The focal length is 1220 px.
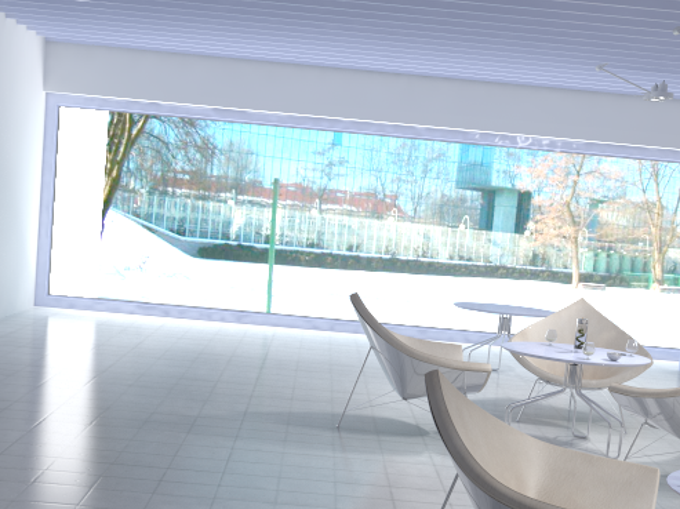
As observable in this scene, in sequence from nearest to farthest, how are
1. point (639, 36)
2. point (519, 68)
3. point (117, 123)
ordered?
point (639, 36) → point (519, 68) → point (117, 123)

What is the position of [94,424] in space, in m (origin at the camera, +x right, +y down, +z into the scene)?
(-1.27, 0.87, 6.27)

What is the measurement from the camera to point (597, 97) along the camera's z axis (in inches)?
452

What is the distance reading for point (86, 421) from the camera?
6.32 m

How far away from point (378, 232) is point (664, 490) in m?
7.65

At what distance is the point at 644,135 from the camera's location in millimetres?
11518

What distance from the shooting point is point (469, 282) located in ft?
43.8

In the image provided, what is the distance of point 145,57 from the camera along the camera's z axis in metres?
11.4

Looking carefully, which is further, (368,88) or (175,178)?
(175,178)

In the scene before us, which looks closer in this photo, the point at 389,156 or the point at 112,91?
the point at 112,91

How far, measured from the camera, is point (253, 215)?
13.3 m

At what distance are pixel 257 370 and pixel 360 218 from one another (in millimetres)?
4832

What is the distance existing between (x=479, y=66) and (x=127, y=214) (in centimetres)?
463

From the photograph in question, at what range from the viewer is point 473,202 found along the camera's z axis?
43.6 ft

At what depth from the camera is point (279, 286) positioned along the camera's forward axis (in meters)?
13.3

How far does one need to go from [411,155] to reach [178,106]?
285 cm

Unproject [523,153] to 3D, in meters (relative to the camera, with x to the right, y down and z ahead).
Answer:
(1.97, -1.08, 13.29)

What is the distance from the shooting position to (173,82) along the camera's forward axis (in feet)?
37.5

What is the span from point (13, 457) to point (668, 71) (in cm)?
635

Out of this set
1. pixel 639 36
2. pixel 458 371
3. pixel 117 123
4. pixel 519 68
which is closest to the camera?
pixel 458 371

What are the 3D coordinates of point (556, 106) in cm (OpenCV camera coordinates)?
(201, -136, 1150)

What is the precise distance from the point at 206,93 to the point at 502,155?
3527 mm

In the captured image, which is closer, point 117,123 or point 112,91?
point 112,91
